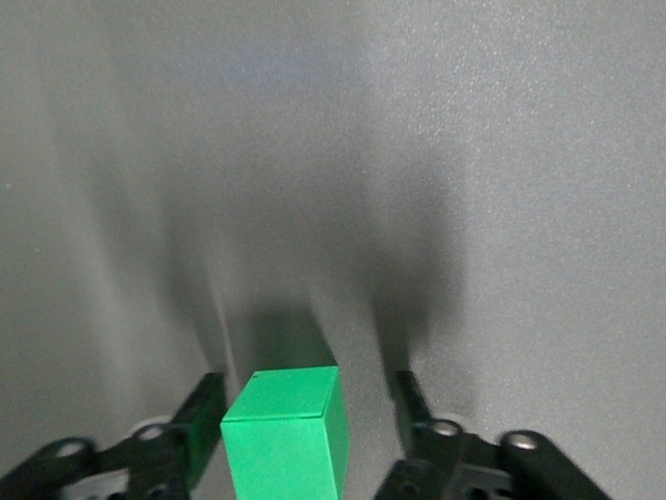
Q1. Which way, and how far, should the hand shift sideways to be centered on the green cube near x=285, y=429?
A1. Left 0.2 in.

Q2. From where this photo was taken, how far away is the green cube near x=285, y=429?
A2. 4.7 in.

